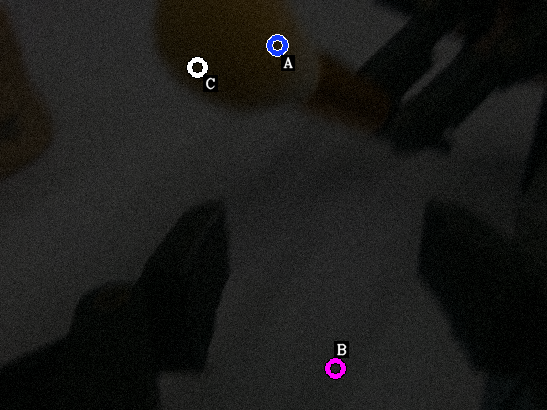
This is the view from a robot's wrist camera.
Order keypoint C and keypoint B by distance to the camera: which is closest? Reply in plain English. Keypoint C is closer.
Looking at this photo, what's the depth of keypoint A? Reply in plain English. Keypoint A sits about 8.1 cm away.
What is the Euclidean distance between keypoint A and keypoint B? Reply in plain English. Roughly 15.9 cm.
